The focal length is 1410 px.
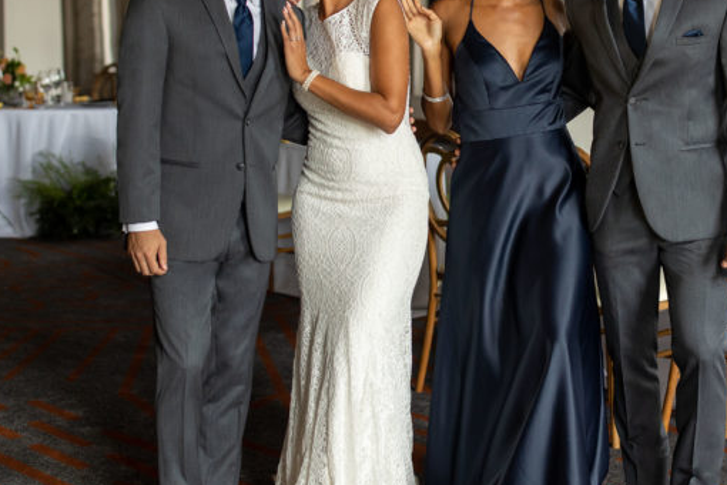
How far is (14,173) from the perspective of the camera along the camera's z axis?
9318 millimetres

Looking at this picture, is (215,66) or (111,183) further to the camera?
(111,183)

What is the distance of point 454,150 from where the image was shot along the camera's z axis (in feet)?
16.7

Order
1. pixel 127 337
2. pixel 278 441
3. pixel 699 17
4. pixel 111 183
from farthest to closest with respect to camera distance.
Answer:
1. pixel 111 183
2. pixel 127 337
3. pixel 278 441
4. pixel 699 17

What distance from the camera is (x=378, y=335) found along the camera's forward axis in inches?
141

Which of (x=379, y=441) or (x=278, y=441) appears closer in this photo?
(x=379, y=441)

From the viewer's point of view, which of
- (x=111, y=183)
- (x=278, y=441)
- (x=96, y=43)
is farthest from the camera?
(x=96, y=43)

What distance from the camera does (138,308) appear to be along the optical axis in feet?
22.9

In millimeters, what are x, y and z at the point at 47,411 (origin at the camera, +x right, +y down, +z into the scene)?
(-1134, 607, 5168)

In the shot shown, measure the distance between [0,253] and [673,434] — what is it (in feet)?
16.8

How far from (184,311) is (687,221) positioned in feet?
4.20

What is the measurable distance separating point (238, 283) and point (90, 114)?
6.06 meters

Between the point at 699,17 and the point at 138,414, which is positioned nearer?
the point at 699,17

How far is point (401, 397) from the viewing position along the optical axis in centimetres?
364

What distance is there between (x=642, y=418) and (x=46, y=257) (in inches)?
217

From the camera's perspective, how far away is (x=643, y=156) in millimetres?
3456

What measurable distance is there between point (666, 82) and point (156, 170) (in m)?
1.27

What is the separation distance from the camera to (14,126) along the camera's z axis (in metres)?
9.29

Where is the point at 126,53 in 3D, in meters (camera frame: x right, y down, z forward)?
(-0.58, -0.46, 3.46)

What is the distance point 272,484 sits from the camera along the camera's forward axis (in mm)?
4312

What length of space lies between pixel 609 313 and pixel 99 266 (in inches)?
199

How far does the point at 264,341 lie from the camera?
247 inches

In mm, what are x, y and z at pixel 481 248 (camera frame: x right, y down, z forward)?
(306, 17, 3646)
